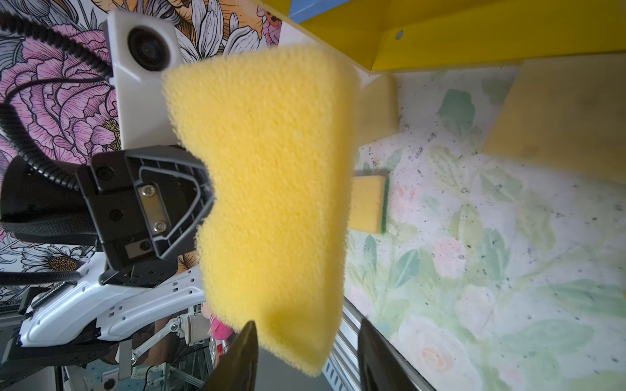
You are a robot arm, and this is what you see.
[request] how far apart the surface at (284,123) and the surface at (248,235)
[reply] 43 millimeters
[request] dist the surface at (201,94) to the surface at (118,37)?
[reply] 95 millimeters
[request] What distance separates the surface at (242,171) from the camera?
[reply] 80 millimeters
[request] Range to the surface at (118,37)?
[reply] 125 millimeters
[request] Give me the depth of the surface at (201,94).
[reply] 82 millimeters
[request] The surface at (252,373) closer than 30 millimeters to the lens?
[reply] Nope
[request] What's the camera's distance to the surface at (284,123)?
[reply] 67 millimeters
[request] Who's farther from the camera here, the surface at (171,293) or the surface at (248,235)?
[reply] The surface at (171,293)
